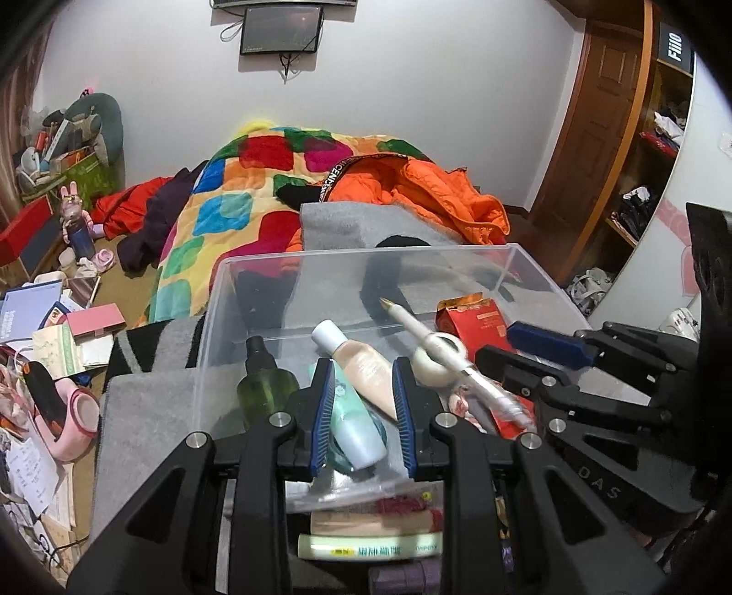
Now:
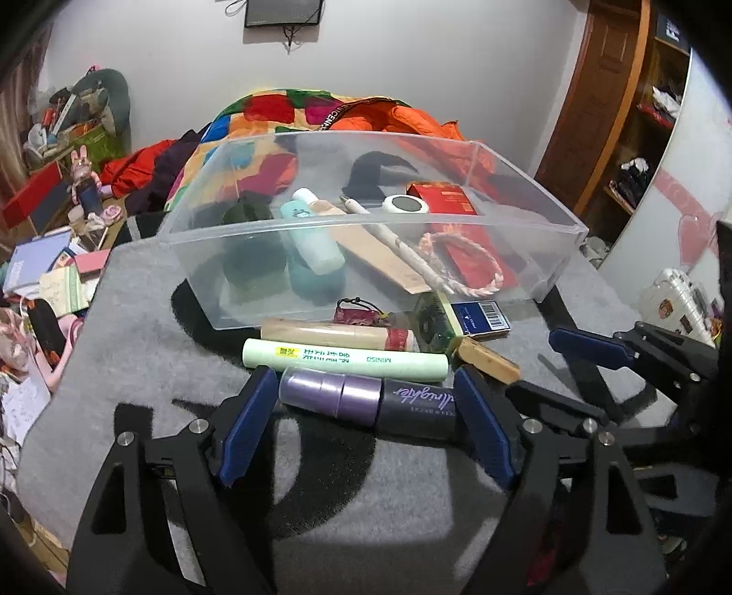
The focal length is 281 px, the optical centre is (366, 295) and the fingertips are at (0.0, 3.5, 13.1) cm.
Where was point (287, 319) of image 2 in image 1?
[333, 508]
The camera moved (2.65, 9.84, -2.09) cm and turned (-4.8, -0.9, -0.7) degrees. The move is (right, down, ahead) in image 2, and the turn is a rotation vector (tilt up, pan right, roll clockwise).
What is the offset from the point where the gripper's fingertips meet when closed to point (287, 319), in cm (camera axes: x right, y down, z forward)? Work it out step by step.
Same point in image 1: (333, 508)
Lens distortion: too large to triangulate
Depth by eye ~ 15.3 cm
Right of the camera = (x - centre x) * depth / focal length = (287 - 366) * 15.3 / 281 = -4.3 cm
Down from the camera = (y - centre y) * depth / focal length = (319 - 295) * 15.3 / 281 = 1.3 cm
From the fingertips = (right, down, depth) - fingertips = (-4.3, 1.3, 15.3) - (0.0, 3.5, 13.1) = (-4.3, -2.2, 2.2) cm
Between the fingers? no
